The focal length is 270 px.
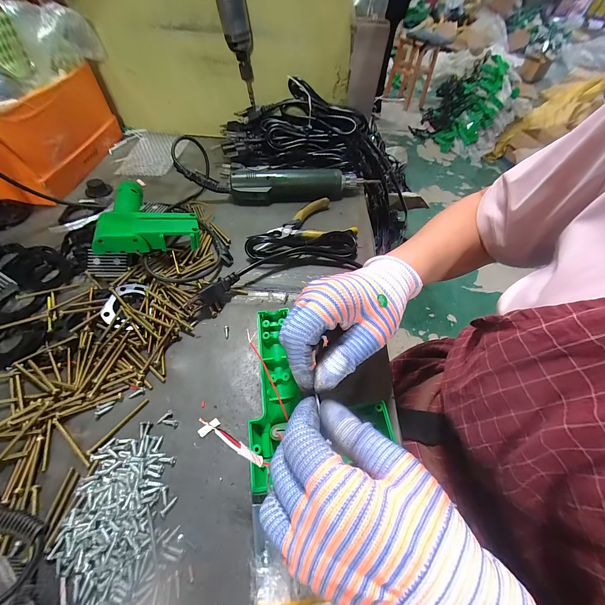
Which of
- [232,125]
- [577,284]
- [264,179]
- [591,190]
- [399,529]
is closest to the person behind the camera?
[399,529]

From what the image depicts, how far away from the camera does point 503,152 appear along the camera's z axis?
2.130 m

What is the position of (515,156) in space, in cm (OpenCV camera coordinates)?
(166.5, -114.3, 211.3)

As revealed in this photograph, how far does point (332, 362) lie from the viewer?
0.191 m

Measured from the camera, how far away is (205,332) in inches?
11.91

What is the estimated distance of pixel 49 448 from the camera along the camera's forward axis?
0.751ft

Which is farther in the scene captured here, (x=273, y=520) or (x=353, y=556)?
(x=273, y=520)

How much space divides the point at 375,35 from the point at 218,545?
28.96 inches

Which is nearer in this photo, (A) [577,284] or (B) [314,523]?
(B) [314,523]

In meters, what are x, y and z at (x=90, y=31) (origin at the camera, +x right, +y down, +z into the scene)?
(-0.349, -0.447, 0.445)

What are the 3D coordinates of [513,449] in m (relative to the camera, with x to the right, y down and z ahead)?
(0.143, 0.099, 0.183)

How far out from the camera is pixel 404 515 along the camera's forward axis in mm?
127

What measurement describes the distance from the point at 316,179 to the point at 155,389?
383 mm

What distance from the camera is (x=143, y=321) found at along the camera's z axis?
0.292m

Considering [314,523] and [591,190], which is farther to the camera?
[591,190]

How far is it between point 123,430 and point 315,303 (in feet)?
0.687

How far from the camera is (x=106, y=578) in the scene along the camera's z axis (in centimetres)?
18.5

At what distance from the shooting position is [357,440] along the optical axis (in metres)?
0.160

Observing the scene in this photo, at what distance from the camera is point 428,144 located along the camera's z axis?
2.261 m

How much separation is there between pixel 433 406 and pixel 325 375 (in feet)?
0.665

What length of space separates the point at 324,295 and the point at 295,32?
1.837ft

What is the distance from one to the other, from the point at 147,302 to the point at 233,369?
5.00 inches

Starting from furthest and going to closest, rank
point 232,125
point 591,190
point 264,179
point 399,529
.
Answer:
point 232,125 > point 264,179 > point 591,190 > point 399,529
